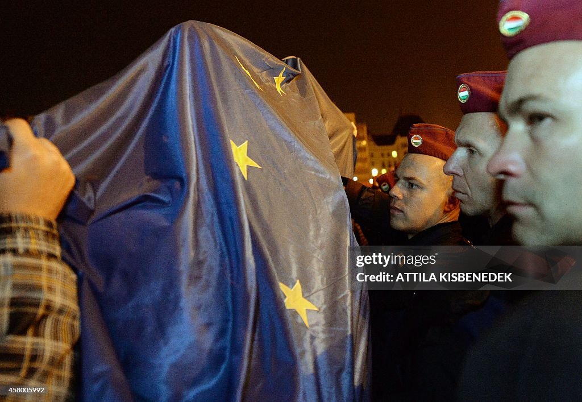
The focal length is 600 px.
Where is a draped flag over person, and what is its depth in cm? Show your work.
Pixel: (210, 228)
Opposite edges: (169, 33), (248, 397)
Apparent size = √((248 - 169)² + (397 - 33)²) = 372 px
Actual size ≈ 88.7 cm
Depth = focal length × actual size / apparent size = 600 × 88.7 / 372 = 143.1 cm
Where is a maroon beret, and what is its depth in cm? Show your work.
Pixel: (480, 91)
Opposite edges: (459, 102), (506, 74)
Apparent size = √((506 - 459)² + (102 - 74)²) = 55 px
Actual size ≈ 16.6 cm
Depth = focal length × actual size / apparent size = 600 × 16.6 / 55 = 181.1 cm
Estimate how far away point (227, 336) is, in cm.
132.7
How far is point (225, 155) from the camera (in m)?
1.484
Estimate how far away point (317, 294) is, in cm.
155.5
